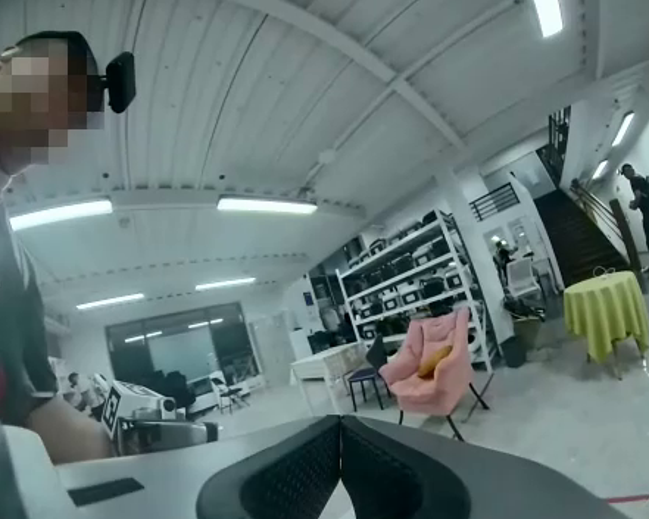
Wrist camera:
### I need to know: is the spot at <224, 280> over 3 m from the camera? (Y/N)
Y

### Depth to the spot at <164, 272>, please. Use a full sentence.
The image puts the spot at <164, 272> at a depth of 3.52 m.

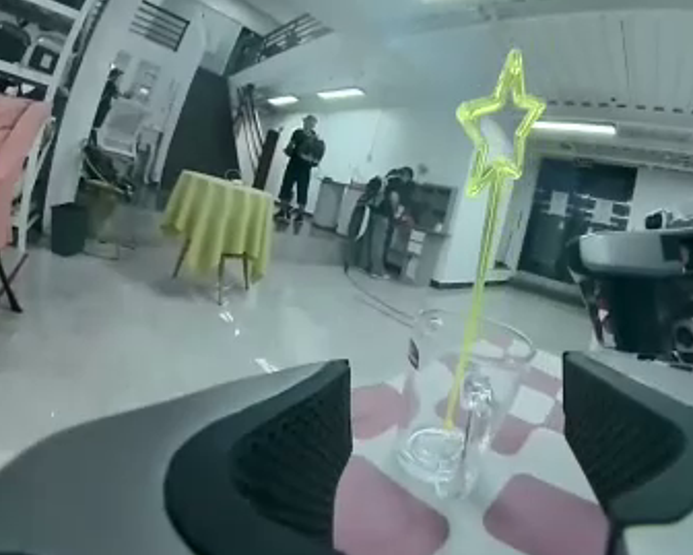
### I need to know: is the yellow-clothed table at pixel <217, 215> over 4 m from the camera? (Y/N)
N

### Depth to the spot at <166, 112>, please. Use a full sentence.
The image puts the spot at <166, 112> at a depth of 4.06 m.

